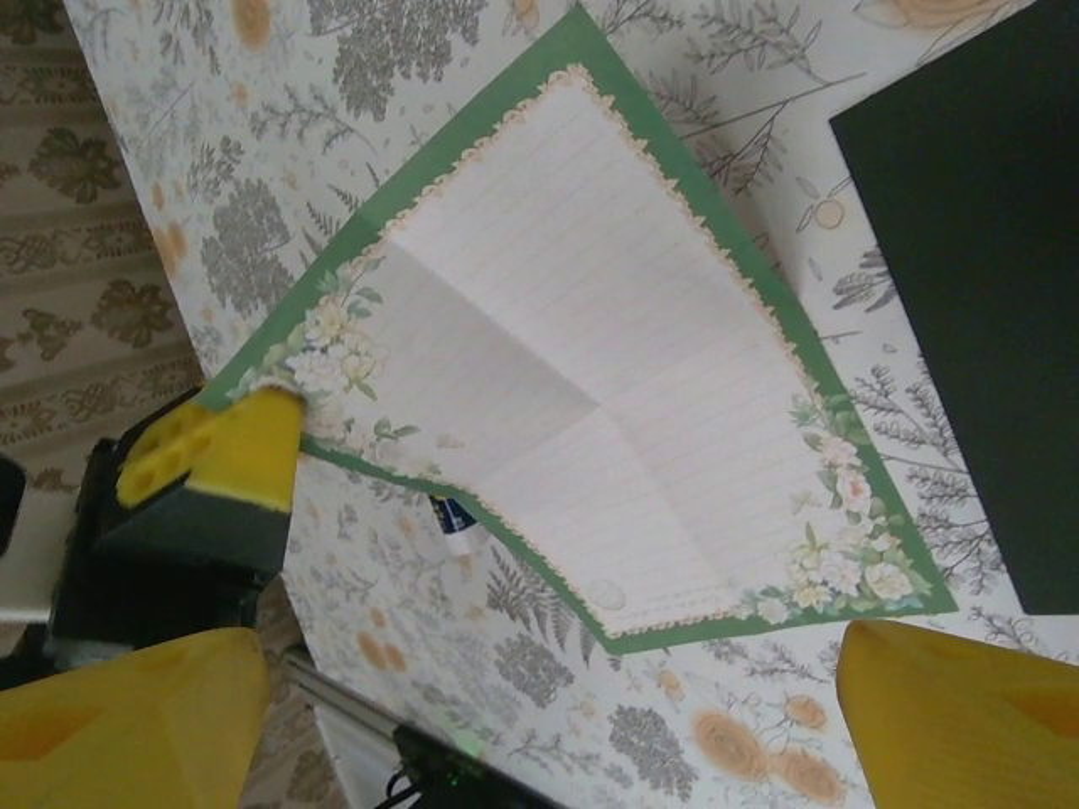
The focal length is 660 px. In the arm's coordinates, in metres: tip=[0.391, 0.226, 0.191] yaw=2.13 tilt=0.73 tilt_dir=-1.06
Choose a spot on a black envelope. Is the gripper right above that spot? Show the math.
Black envelope: at (961, 155)
Spot straight below the gripper: (903, 349)
Error right in the picture ≈ 0.005 m
Error up in the picture ≈ 0.059 m
Picture right, in the arm's axes = (cos(yaw), sin(yaw)) = (cos(2.13), sin(2.13)) = (-0.531, 0.848)
Picture up, in the arm's axes = (-sin(yaw), cos(yaw)) = (-0.848, -0.531)
Move = error right × picture right + error up × picture up = 0.005 × (-0.531, 0.848) + 0.059 × (-0.848, -0.531) = (-0.053, -0.027) m
Goal = tip + move = (0.391, 0.226) + (-0.053, -0.027) = (0.338, 0.199) m
Distance to move = √((-0.053)² + (-0.027)²) = 0.059 m
Lined up (within 0.02 m)? 0.059 ≥ 0.02, so no
